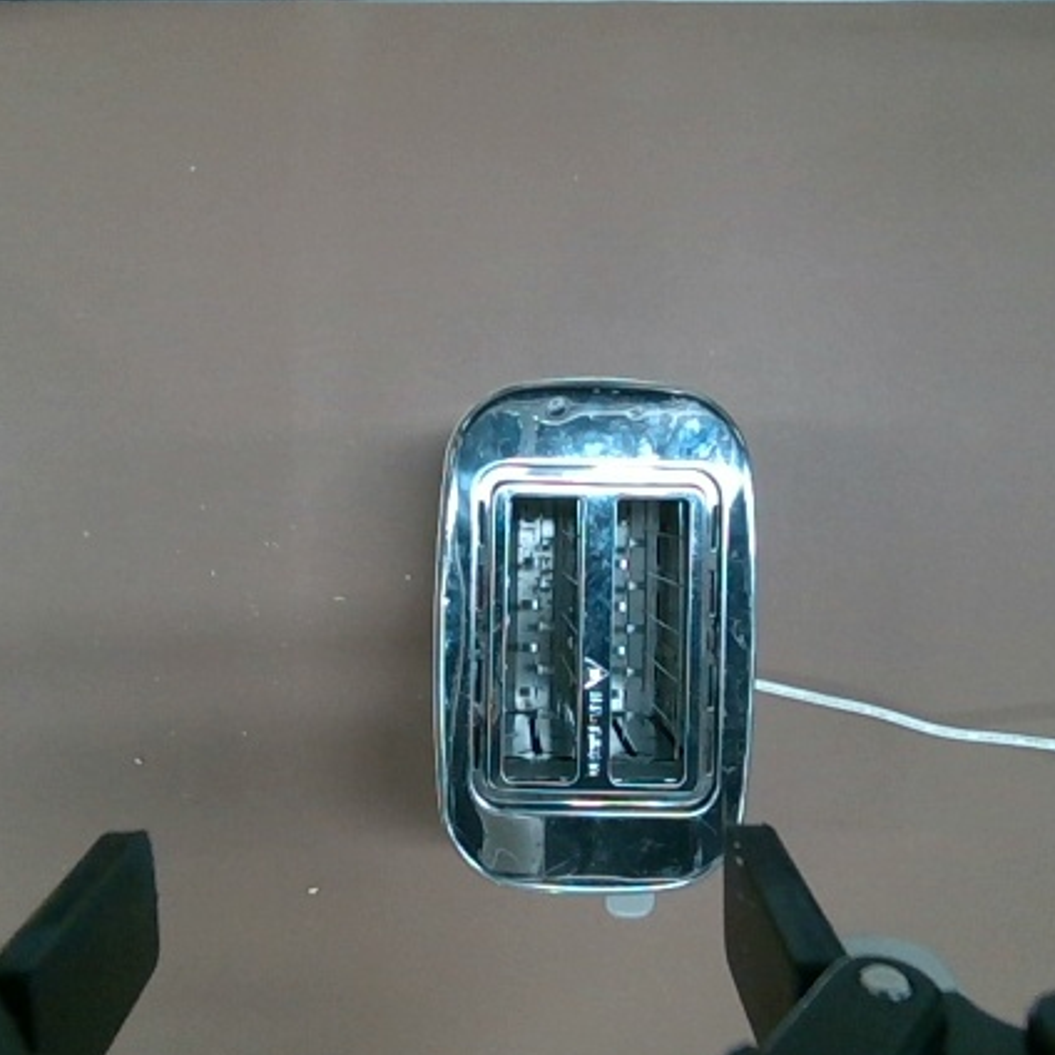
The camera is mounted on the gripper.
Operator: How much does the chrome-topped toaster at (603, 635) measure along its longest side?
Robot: 24.6 centimetres
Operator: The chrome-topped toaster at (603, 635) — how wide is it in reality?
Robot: 15.5 centimetres
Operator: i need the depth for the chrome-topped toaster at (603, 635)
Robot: 46.3 centimetres
